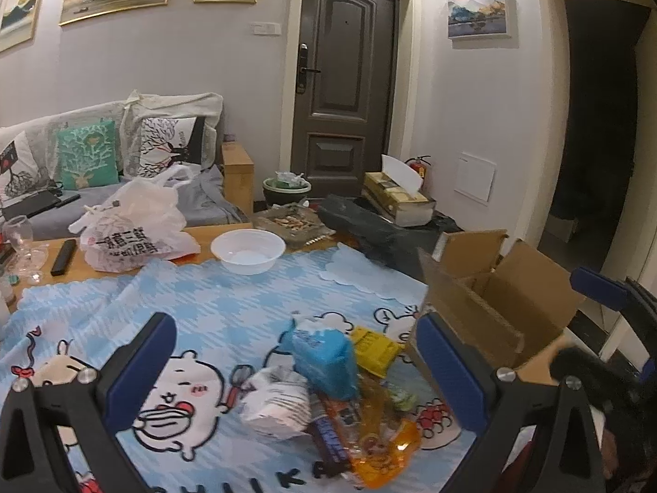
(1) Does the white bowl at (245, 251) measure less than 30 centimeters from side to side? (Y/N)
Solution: Y
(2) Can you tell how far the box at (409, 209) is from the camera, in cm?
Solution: 53.5 centimeters
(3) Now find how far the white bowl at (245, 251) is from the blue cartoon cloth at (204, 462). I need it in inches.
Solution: 16.4 inches
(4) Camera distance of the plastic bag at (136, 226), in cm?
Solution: 43.0 centimeters
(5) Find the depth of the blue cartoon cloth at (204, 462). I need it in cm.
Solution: 19.8 centimeters
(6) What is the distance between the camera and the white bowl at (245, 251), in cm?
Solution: 57.2 centimeters
